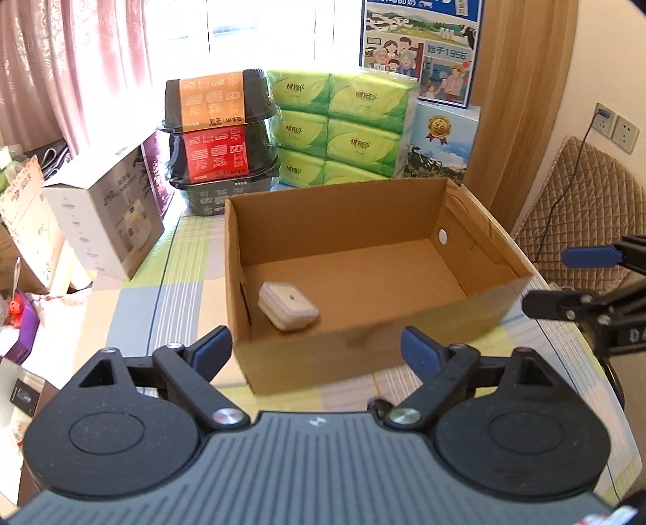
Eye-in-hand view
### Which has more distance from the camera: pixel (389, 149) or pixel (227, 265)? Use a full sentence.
Of pixel (227, 265) and pixel (389, 149), the one sitting further away is pixel (389, 149).

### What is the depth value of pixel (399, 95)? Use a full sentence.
Pixel (399, 95) is at a depth of 39.8 centimetres.

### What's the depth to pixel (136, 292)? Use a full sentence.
From the lens, pixel (136, 292) is about 41.1 centimetres away.

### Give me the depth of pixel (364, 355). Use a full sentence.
Relative to the camera, pixel (364, 355) sits at a depth of 29.2 centimetres.

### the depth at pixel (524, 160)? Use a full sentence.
The distance from the camera to pixel (524, 160) is 79.1 centimetres.

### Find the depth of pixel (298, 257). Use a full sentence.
From where the picture was taken, pixel (298, 257) is about 47.5 centimetres away.

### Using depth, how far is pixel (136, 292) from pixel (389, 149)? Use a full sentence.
The 3D distance between pixel (136, 292) and pixel (389, 149) comes to 47.0 centimetres.

